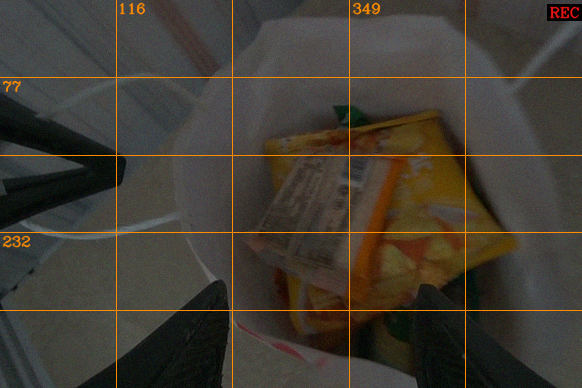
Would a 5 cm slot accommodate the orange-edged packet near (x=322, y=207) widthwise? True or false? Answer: False.
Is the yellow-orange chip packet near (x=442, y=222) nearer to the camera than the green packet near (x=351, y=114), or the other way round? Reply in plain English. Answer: The yellow-orange chip packet sits closer.
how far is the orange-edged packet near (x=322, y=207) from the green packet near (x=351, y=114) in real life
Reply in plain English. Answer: I get 11.1 cm.
